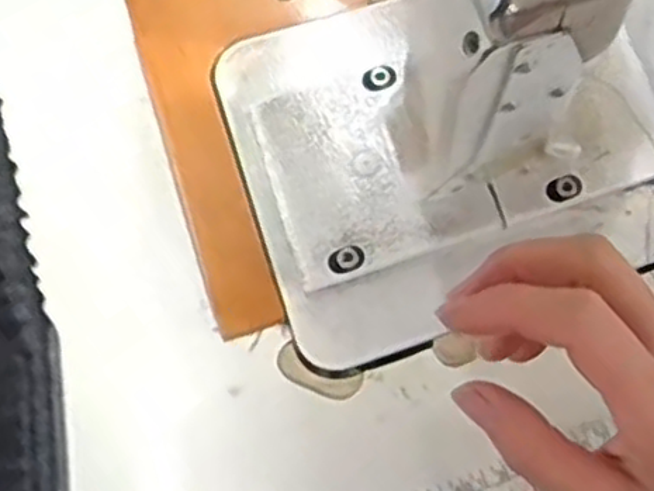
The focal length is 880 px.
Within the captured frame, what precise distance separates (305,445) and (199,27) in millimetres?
225

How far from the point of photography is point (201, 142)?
1.521 feet

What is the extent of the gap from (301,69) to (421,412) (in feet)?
0.600

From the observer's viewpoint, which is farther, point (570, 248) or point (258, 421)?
point (258, 421)

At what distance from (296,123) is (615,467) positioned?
0.249 metres

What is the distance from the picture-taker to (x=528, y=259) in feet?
0.846

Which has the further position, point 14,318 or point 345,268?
point 345,268

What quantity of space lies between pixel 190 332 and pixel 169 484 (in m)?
0.070

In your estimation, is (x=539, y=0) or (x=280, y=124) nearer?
(x=539, y=0)

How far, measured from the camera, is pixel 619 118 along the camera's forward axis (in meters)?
0.437

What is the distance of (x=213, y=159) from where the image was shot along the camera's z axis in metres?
0.460

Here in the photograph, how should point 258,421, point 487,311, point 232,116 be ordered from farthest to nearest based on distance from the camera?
1. point 232,116
2. point 258,421
3. point 487,311

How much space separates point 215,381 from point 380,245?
0.328ft

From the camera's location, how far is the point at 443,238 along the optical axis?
42.5 centimetres

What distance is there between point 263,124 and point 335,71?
0.045 meters

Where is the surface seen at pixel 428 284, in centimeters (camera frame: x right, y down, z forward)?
(5.0, 1.9, 43.0)

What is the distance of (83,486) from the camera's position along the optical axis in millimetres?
417

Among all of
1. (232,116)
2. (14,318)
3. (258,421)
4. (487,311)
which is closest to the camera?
(14,318)

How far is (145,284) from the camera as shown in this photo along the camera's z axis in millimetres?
452

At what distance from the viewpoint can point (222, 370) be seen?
16.94 inches

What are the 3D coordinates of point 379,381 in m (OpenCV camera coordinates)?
(0.025, 0.064, 0.420)

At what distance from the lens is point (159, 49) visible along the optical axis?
1.578 ft

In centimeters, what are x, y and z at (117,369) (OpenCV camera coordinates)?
(-9.7, 5.8, 43.5)
